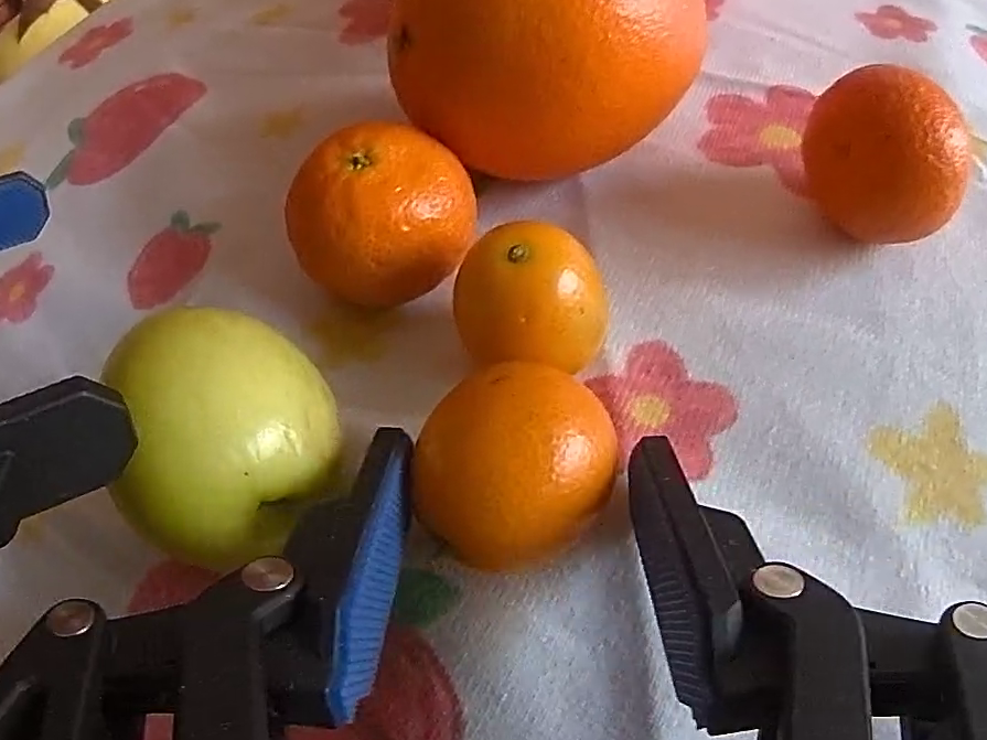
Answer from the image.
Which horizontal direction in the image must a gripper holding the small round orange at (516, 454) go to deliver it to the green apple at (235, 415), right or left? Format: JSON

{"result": "left"}

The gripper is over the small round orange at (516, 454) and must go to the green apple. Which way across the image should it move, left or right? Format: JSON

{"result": "left"}

